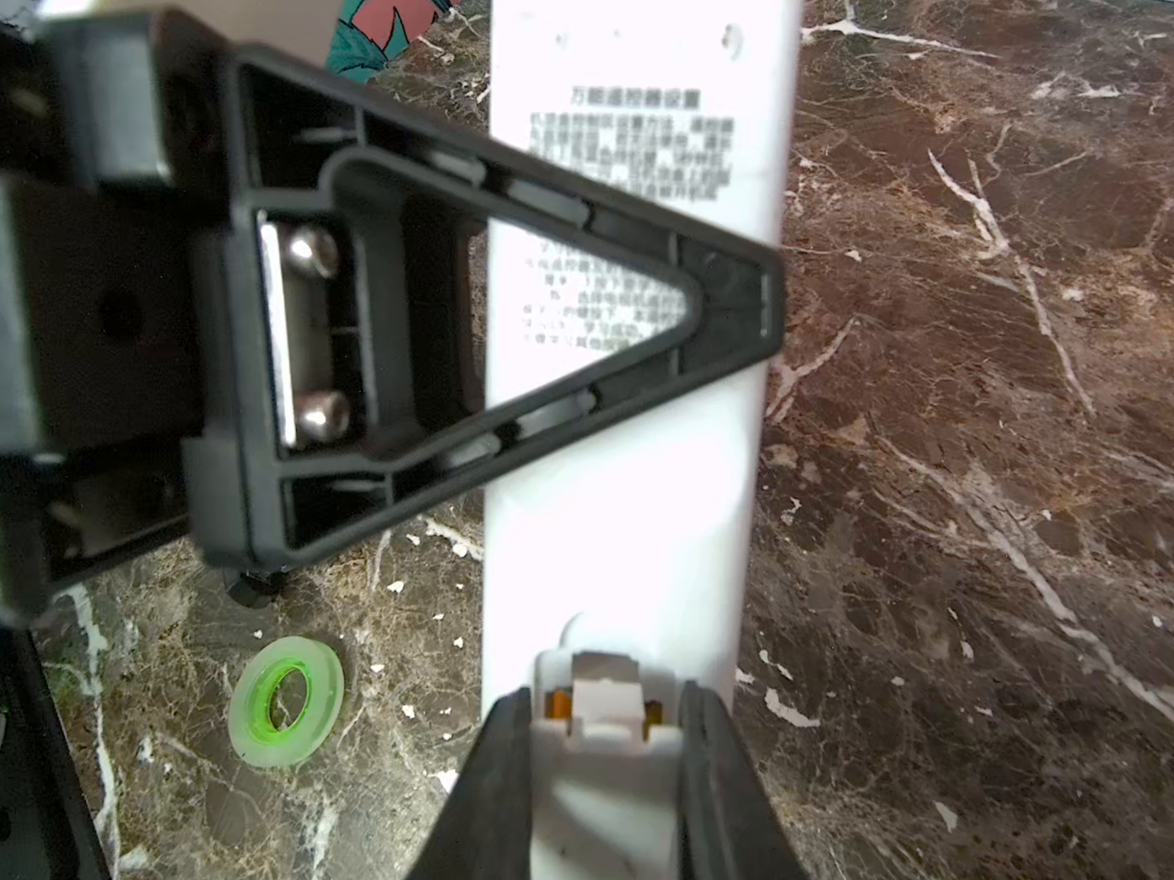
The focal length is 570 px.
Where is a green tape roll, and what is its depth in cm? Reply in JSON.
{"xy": [286, 700], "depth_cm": 27.3}
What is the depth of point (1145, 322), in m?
0.264
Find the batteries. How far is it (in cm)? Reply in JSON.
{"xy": [562, 703], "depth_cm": 9.3}
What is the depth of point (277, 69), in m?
0.072
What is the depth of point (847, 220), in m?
0.329
